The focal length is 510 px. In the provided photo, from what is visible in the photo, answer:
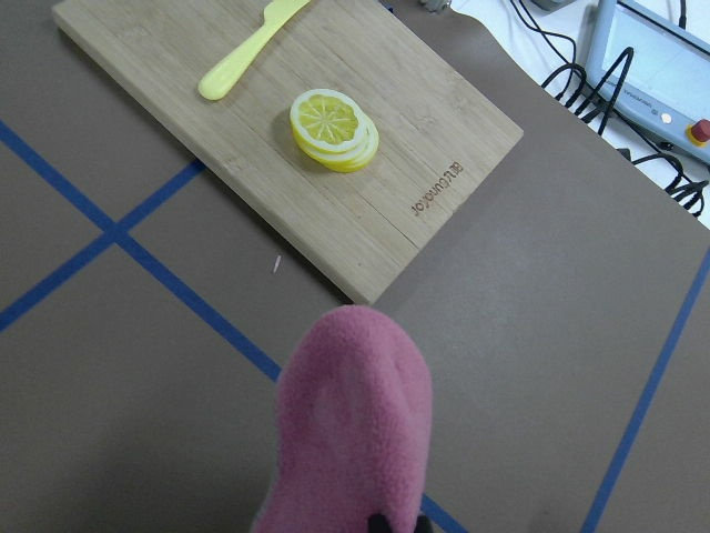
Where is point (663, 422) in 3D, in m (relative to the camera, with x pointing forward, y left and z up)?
(0.424, -0.255, -0.131)

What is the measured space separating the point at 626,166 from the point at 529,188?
12.9 cm

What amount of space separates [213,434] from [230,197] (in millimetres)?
170

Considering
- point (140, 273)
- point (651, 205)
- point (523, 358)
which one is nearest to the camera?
point (140, 273)

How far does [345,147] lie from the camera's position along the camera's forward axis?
38.9 centimetres

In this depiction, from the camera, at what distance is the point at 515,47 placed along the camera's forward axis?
2.301 feet

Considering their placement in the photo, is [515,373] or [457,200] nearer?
[515,373]

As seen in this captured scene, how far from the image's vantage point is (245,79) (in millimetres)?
408

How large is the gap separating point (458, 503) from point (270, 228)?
23.7 centimetres

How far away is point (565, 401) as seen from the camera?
1.326 feet

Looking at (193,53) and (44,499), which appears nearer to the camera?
(44,499)

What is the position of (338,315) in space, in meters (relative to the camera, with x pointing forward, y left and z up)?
(0.197, 0.007, -0.020)

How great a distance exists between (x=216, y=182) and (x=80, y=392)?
17.0cm

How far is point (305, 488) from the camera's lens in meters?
0.197

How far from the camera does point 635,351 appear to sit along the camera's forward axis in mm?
442

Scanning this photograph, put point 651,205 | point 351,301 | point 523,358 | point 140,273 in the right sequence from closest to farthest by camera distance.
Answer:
point 140,273
point 351,301
point 523,358
point 651,205

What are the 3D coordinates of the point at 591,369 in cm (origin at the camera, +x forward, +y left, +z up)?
(42.2, -19.4, -8.6)

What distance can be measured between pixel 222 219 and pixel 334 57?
17.9cm

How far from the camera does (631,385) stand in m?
0.428

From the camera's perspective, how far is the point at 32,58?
37.9 centimetres

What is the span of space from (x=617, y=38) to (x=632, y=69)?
0.183ft

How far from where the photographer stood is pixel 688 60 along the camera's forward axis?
756mm

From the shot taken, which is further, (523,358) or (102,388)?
(523,358)
